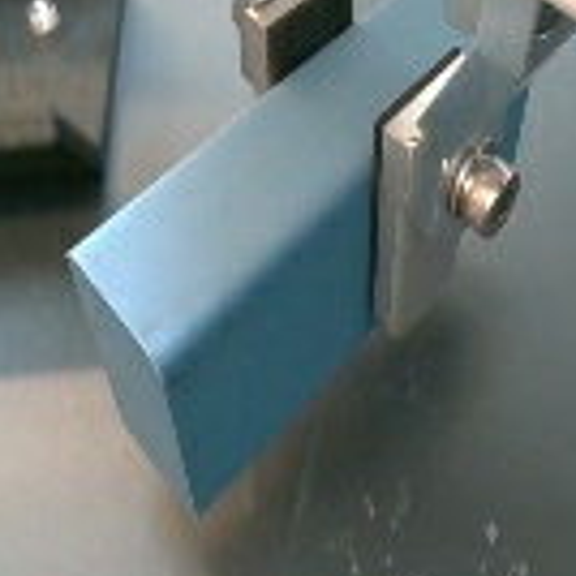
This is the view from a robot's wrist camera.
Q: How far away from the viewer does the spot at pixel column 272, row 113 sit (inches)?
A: Approximately 5.3 inches.
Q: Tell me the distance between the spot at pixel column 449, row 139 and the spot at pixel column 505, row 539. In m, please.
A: Approximately 0.069 meters.
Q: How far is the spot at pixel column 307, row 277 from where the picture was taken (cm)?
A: Approximately 12.5 centimeters.
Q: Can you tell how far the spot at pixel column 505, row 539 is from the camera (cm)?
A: Approximately 14.4 centimeters.
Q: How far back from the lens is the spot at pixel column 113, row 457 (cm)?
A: Approximately 16.1 centimeters.
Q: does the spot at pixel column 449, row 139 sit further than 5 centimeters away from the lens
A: Yes.
